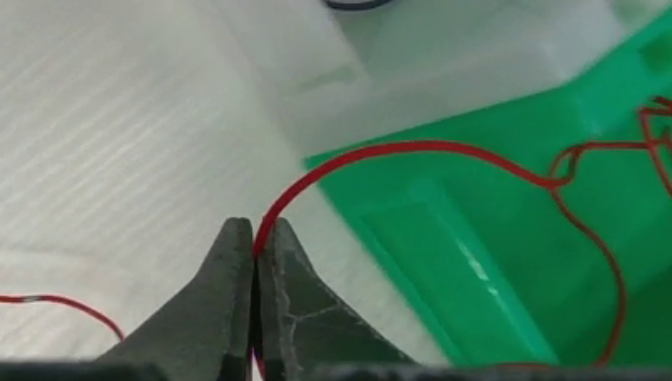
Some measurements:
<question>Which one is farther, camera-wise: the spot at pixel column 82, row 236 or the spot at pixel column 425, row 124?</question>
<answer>The spot at pixel column 82, row 236.</answer>
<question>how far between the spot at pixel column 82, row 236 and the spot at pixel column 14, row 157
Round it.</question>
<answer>3 cm.</answer>
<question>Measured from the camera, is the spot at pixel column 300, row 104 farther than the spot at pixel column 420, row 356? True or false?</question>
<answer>False.</answer>
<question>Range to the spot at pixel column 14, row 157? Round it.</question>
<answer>17 cm.</answer>
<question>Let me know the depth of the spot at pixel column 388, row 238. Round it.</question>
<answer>17 cm.</answer>
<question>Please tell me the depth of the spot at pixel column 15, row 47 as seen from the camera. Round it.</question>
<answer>17 cm.</answer>
